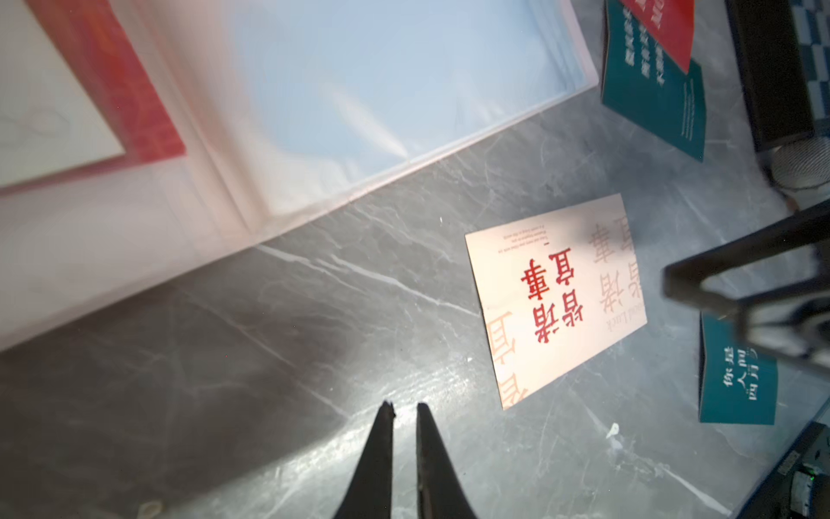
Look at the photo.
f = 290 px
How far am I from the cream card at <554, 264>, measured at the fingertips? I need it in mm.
134 mm
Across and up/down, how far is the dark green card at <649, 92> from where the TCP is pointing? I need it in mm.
Right: 198 mm, up: 92 mm
